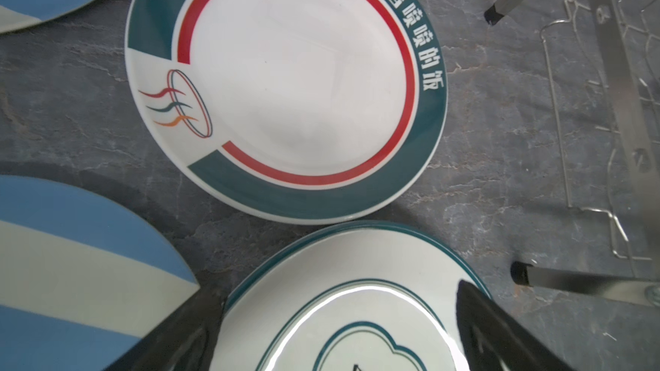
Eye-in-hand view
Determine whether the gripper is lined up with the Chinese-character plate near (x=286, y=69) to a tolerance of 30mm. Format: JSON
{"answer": false}

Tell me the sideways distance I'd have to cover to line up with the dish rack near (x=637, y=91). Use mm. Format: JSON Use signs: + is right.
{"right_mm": 181}

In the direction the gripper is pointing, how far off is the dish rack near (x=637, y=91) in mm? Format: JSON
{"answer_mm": 87}

